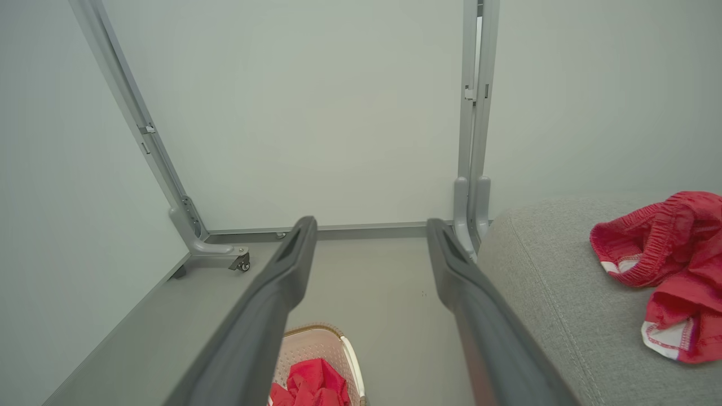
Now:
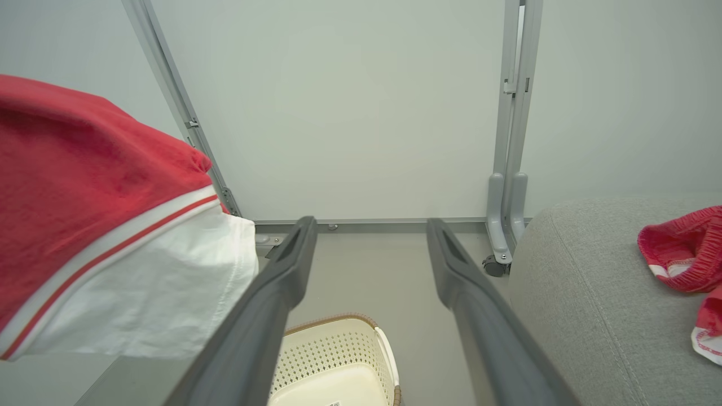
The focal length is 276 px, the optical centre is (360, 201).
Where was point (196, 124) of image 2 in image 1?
[153, 129]
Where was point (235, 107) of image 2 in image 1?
[194, 111]
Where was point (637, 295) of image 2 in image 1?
[590, 292]
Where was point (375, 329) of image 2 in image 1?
[341, 339]
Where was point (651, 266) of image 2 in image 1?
[603, 263]
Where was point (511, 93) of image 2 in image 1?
[472, 100]
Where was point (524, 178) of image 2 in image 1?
[487, 181]
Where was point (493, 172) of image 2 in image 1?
[457, 177]
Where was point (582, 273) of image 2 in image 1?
[539, 272]
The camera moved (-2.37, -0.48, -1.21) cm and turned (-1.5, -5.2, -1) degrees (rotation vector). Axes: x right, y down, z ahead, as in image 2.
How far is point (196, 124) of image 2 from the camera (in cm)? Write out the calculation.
Match in image 1: (153, 129)
Lens distortion: small
Without the rotation = (153, 129) rotated by (1.5, 5.2, 1) degrees = (190, 123)
Disparity in x = 190 - 196 = -6 px, too small to triangulate
Estimated depth ≈ 92.1 cm
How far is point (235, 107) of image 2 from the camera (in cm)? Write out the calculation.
Match in image 1: (194, 111)
Lens distortion: small
Without the rotation = (194, 111) rotated by (1.5, 5.2, 1) degrees = (227, 105)
Disparity in x = 227 - 235 = -8 px, too small to triangulate
Estimated depth ≈ 88.5 cm
